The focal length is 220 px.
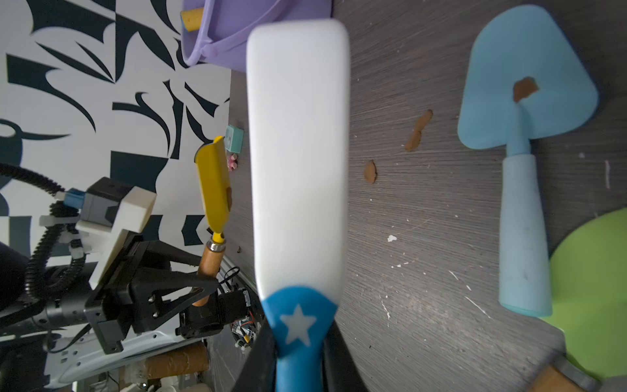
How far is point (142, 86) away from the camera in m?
0.595

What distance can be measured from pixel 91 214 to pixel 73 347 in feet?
1.189

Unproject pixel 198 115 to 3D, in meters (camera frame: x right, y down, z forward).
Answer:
(-0.316, -0.234, 0.672)

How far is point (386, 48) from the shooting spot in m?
0.262

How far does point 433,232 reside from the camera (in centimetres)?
21.5

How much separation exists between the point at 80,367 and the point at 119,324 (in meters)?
0.308

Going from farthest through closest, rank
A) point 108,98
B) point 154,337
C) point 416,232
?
1. point 108,98
2. point 154,337
3. point 416,232

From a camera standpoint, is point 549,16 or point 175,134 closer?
point 549,16

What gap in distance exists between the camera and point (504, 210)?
0.523ft

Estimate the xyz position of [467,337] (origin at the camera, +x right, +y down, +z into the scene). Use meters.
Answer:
(0.144, 0.114, 0.191)

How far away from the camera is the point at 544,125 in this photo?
0.508ft

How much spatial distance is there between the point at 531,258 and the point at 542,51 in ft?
0.442

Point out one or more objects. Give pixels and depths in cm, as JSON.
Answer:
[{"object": "blue trowel", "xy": [524, 85], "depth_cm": 16.2}]

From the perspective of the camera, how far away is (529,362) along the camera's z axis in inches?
6.33

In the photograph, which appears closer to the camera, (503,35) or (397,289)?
(503,35)

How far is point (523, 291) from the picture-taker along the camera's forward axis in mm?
144

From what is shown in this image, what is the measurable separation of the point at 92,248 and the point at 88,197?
0.053 m

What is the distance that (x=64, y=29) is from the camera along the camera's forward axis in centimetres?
50.6
